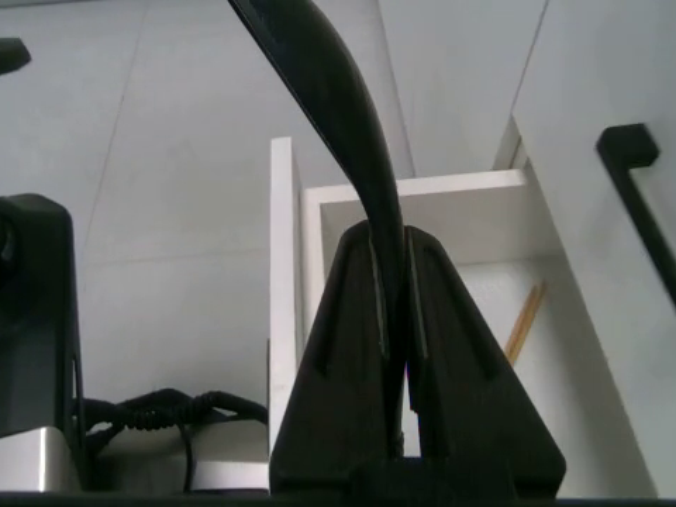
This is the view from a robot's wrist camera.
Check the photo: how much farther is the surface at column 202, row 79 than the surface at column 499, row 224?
It's 88.5 cm deeper.
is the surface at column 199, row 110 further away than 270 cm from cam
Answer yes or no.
No
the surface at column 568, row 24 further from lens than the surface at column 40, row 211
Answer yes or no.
No
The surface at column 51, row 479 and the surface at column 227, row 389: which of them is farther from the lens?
I think the surface at column 227, row 389.
